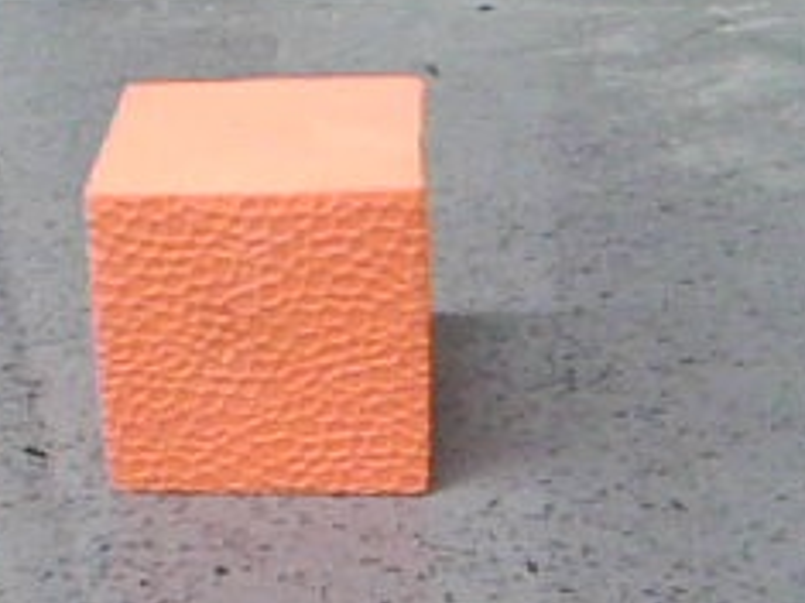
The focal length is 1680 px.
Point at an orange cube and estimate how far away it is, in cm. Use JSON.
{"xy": [255, 207], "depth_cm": 28.5}
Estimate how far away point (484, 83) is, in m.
0.526
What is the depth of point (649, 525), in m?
0.295
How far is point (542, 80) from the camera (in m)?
0.526
